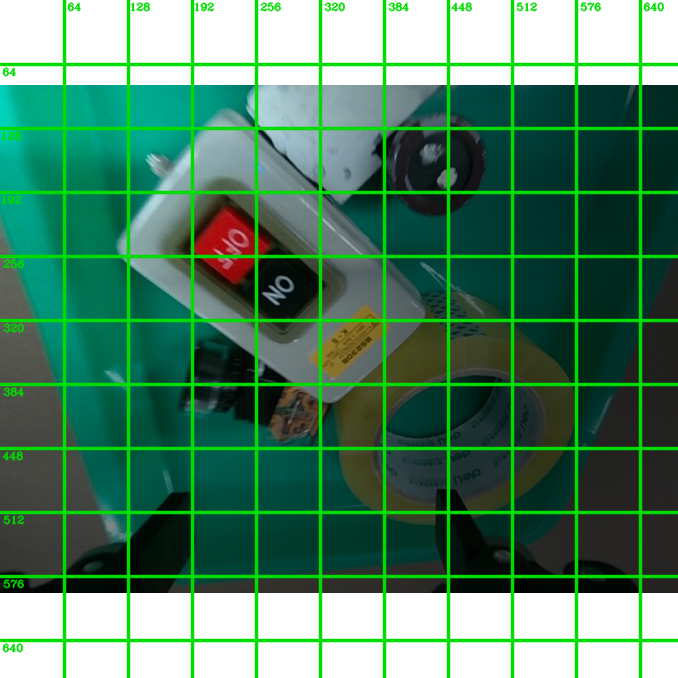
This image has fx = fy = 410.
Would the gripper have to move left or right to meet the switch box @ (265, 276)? Left
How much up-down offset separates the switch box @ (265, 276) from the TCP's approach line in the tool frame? Up 9 centimeters
